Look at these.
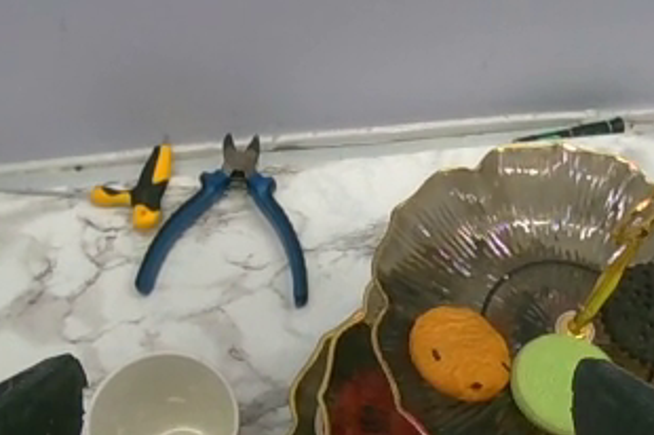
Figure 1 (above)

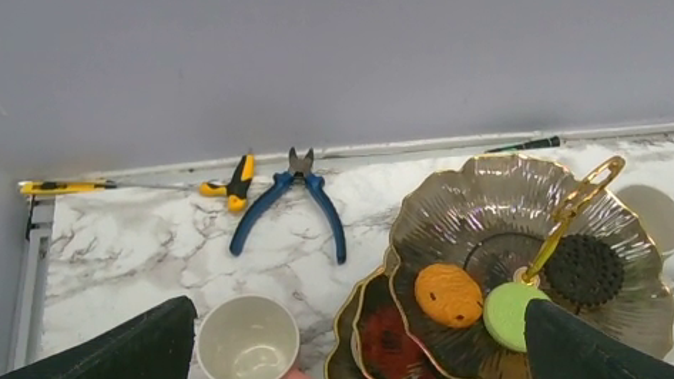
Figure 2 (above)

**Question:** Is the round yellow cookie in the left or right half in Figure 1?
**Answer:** Right

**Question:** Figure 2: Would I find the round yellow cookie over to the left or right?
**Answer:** Right

